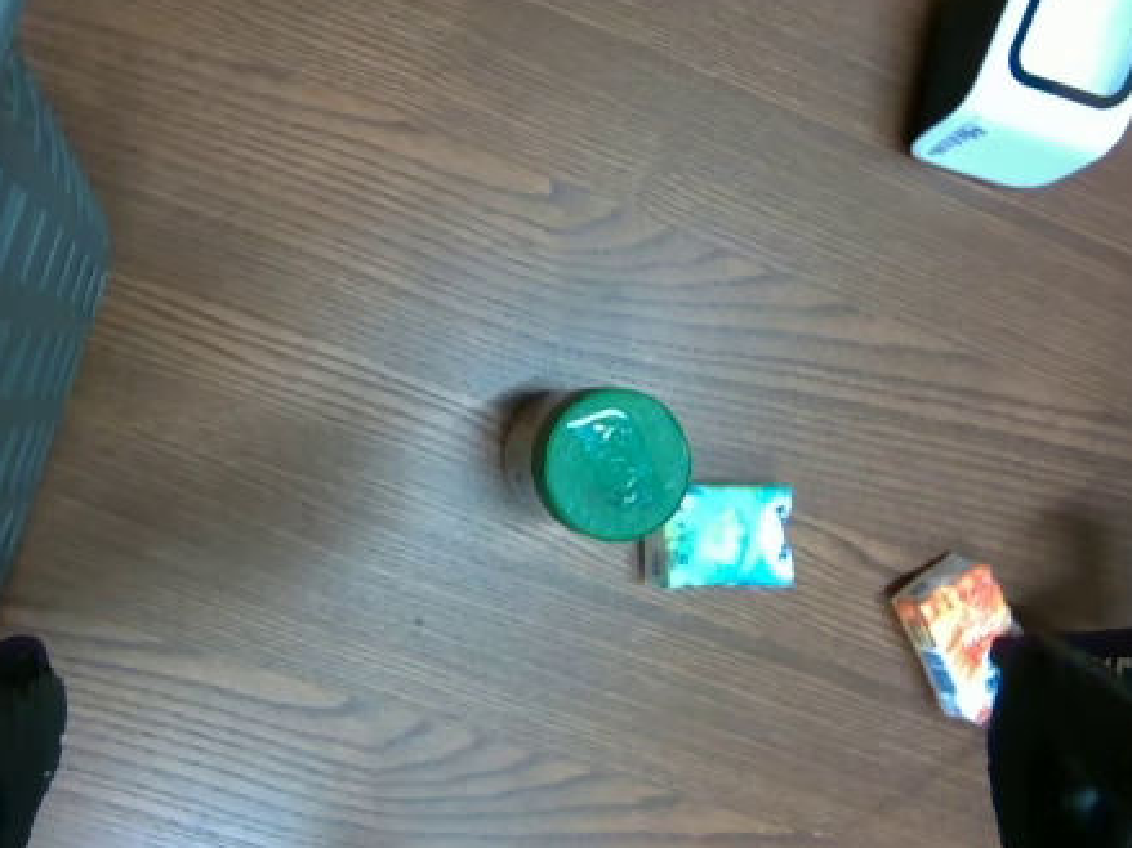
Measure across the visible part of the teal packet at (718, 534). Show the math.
Real size ≈ 4.8 cm
Edge pixels: (718, 485), (718, 583)
Apparent size = 583 - 485 = 98 px
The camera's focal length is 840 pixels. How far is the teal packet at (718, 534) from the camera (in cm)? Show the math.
Distance = focal length × real size / apparent size = 840 × 4.8 / 98 = 41.1 cm
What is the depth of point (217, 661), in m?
0.407
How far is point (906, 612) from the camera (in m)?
0.450
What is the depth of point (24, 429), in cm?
31.6
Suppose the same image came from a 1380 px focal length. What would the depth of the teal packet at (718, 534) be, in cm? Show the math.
Distance = focal length × real size / apparent size = 1380 × 4.8 / 98 = 67.6 cm
